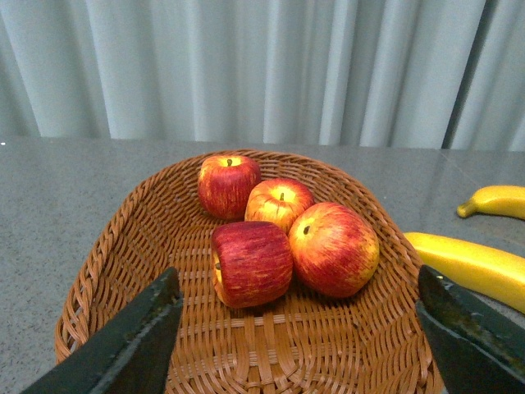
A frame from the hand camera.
### how far is the apple basket at (107, 245) in front of gripper along the direction its pointing
(Unit: centimeters) Return JSON.
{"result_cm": 11.8}

### Horizontally speaking, is the apple basket at (107, 245) right of the tool tip? Return JSON.
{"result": false}

